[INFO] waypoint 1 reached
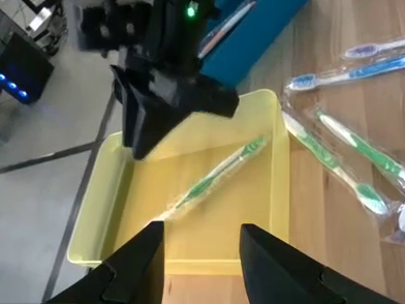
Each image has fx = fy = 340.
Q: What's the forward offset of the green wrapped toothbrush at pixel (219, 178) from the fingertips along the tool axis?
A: 299 millimeters
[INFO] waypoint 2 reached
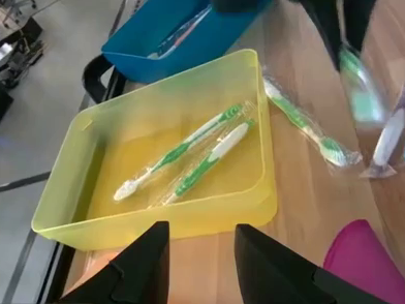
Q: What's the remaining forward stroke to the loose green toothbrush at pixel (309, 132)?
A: 232 millimeters
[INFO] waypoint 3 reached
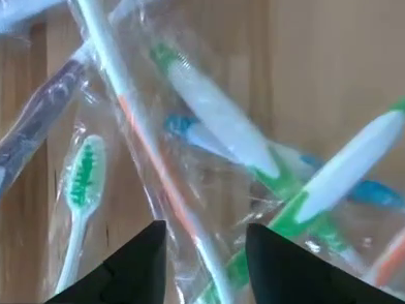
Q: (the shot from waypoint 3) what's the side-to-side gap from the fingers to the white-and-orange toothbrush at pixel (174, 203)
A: 11 millimeters left
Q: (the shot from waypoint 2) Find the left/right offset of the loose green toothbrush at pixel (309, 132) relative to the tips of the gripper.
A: 121 millimeters right
